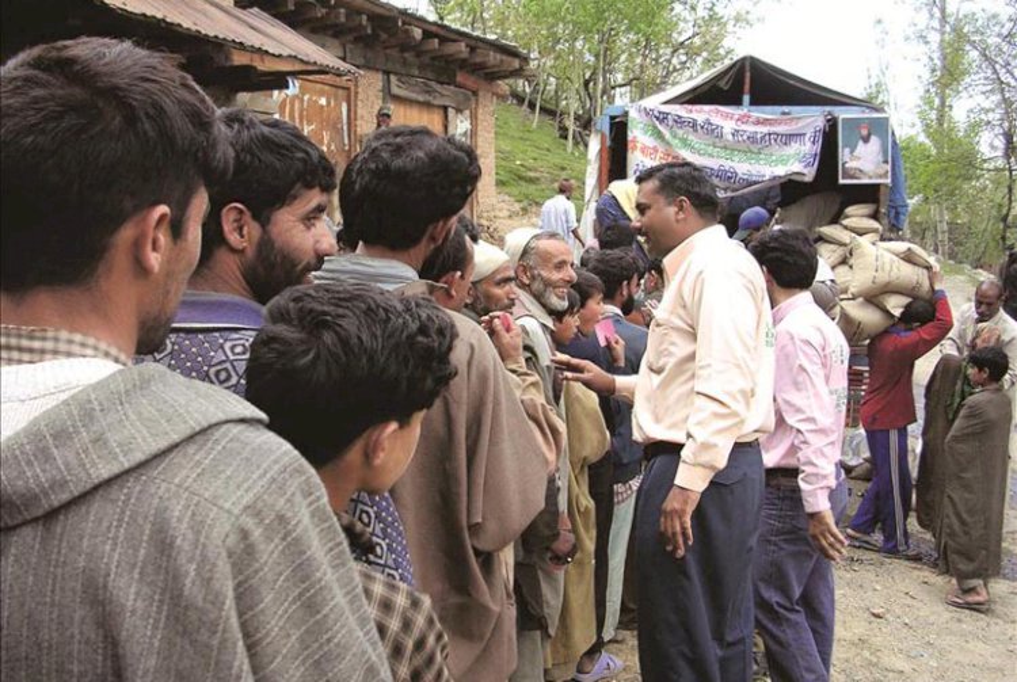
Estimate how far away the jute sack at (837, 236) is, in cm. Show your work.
Opposite edges: (817, 228), (850, 243)
Real size ≈ 37.4 cm
Size in the image = √((850 − 817)² + (243 − 228)²) = 36 px
Focal length ≈ 860 px
Distance = focal length × real size / size in the image = 860 × 37.4 / 36 = 893.4 cm
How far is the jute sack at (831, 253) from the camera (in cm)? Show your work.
Opposite edges: (817, 249), (848, 249)
Real size ≈ 30.3 cm
Size in the image = 848 − 817 = 31 px
Distance = focal length × real size / size in the image = 860 × 30.3 / 31 = 840.6 cm
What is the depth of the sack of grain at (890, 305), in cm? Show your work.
Opposite edges: (873, 297), (900, 315)
Real size ≈ 24.1 cm
Size in the image = √((900 − 873)² + (315 − 297)²) = 32 px
Distance = focal length × real size / size in the image = 860 × 24.1 / 32 = 647.7 cm
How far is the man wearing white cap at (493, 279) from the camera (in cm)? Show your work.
Opposite edges: (489, 243), (478, 319)
Real size ≈ 27.1 cm
Size in the image = √((489 − 478)² + (319 − 243)²) = 77 px
Distance = focal length × real size / size in the image = 860 × 27.1 / 77 = 302.7 cm
